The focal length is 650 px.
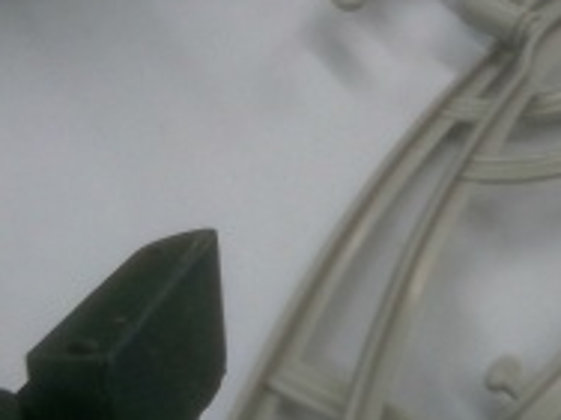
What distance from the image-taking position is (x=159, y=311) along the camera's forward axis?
0.080 m

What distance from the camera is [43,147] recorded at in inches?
10.01

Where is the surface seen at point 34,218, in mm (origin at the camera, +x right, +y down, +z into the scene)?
(-81, 3, 235)

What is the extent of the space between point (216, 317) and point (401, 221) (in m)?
0.116

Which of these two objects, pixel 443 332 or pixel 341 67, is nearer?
pixel 443 332

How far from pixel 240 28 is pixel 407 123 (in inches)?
3.44

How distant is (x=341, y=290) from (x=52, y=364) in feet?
0.429

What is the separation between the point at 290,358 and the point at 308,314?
14mm

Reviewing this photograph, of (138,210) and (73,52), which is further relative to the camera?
(73,52)

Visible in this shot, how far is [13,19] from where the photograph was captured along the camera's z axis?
0.995ft

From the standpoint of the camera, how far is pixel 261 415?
0.169 meters

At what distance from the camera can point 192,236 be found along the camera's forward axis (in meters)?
0.096

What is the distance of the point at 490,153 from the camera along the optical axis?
0.204 meters

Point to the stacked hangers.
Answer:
(535, 90)

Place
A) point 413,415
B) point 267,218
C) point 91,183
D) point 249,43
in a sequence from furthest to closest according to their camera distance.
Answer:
point 249,43 > point 91,183 > point 267,218 > point 413,415

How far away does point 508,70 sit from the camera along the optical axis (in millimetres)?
224

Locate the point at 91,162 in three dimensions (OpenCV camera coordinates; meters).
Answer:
(-0.066, -0.017, 0.245)

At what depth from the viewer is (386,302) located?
0.180 m
